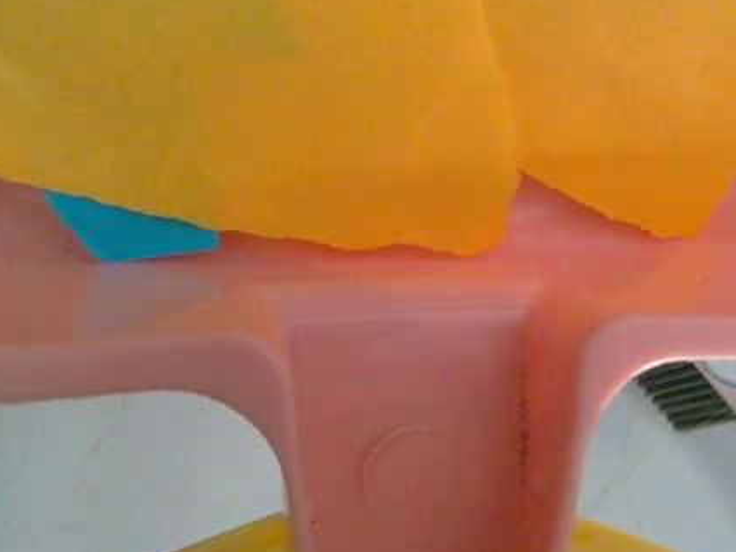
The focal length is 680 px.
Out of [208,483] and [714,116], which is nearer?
[714,116]

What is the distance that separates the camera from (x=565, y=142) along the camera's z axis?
3.17 inches

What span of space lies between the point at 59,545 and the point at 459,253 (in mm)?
335

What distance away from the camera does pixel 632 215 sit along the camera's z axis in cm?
8.2

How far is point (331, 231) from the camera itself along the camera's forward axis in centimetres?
8.1

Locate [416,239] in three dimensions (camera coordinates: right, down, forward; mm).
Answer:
(6, -4, 81)

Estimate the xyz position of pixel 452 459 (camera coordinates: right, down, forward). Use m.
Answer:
(0.008, 0.018, 0.065)

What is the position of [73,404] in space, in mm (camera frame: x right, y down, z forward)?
(-151, 66, 357)

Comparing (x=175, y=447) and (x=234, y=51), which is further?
(x=175, y=447)

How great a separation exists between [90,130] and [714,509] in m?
0.51

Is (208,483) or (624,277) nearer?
(624,277)

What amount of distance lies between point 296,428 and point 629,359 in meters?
0.03

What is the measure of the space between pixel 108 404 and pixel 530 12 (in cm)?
34.0

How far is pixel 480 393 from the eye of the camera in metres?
0.06

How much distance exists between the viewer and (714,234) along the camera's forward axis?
0.08m

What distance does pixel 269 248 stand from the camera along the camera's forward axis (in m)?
0.08

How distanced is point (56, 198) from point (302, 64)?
0.03 metres

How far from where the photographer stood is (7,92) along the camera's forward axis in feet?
0.25

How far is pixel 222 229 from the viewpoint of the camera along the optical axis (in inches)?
3.16

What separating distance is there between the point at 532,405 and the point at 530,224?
28mm

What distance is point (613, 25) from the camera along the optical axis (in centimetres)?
7.5
